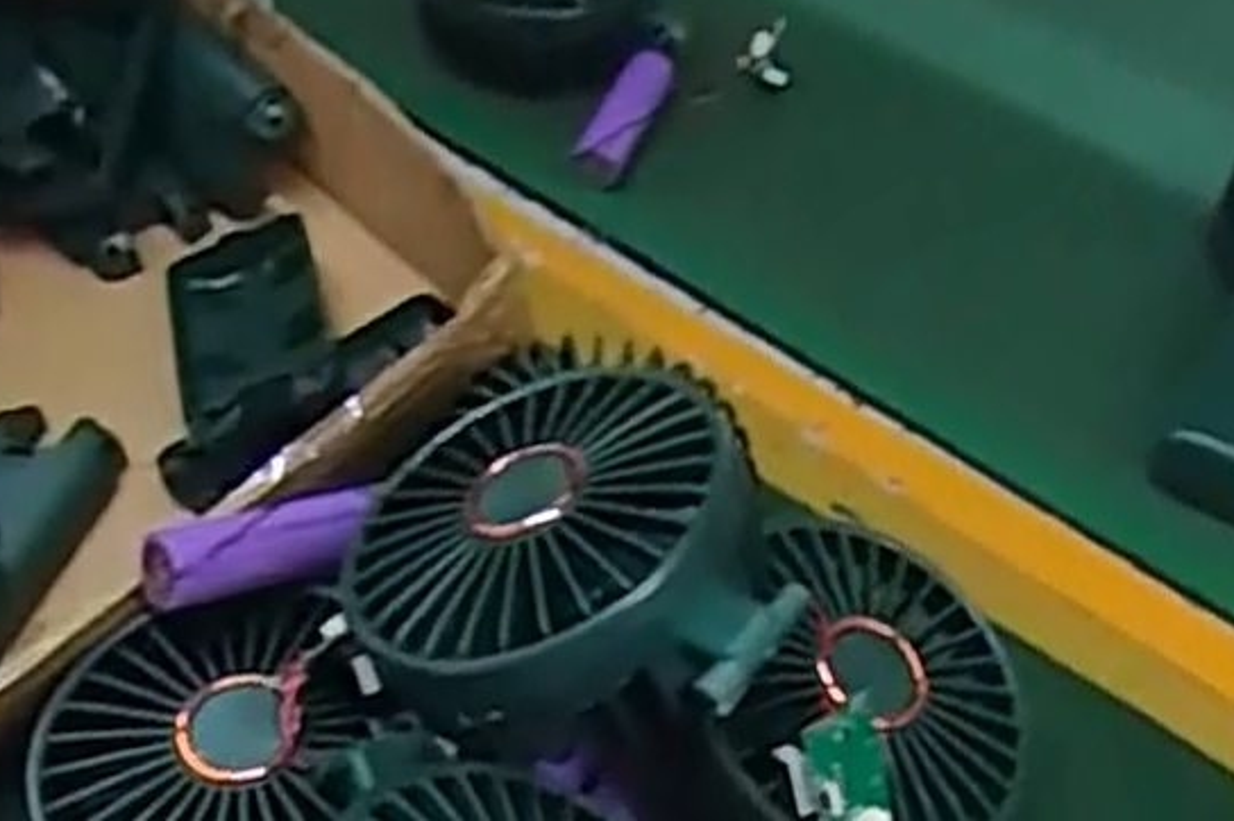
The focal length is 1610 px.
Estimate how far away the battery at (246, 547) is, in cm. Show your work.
Edge pixels: (141, 573), (361, 528)
Real span ≈ 5.2 cm
Span in pixels = √((361 − 141)² + (573 − 528)²) = 225 px
Depth = focal length × real span ÷ span in pixels = 1610 × 5.2 ÷ 225 = 37.2 cm
